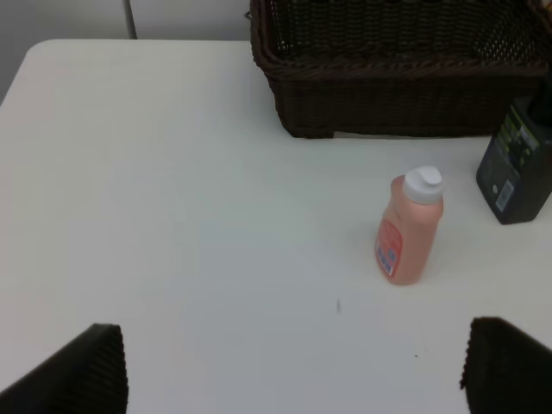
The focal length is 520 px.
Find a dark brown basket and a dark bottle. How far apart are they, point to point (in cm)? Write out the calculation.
Dark brown basket: pixel (423, 68), depth ≈ 46.7 cm
Dark bottle: pixel (514, 172), depth ≈ 45.1 cm
Difference across the image ≈ 11.9 cm
Depth difference = 46.7 - 45.1 = 1.6 cm
Distance = √(difference across the image² + depth difference²) = √(11.9² + 1.6²) = 12.0 cm
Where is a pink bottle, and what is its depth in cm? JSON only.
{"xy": [412, 213], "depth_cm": 37.9}
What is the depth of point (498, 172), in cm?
47.7
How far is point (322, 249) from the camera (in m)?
0.465
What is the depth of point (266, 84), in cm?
61.9
